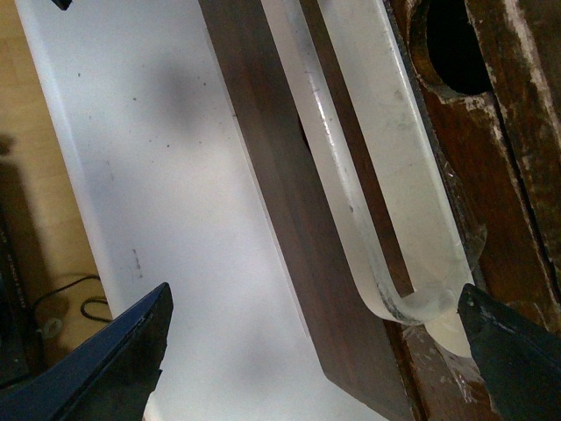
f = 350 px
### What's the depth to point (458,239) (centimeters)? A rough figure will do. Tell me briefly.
The depth of point (458,239) is 12 centimeters.

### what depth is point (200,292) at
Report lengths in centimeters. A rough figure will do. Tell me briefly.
Relative to the camera, point (200,292) sits at a depth of 26 centimeters.

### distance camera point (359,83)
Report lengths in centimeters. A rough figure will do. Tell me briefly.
The depth of point (359,83) is 14 centimeters.

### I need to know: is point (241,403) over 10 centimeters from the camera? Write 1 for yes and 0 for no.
1

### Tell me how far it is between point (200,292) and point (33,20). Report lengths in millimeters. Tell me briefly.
In the real scene, point (200,292) and point (33,20) are separated by 224 millimeters, point to point.

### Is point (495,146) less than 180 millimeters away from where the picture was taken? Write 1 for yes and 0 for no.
1

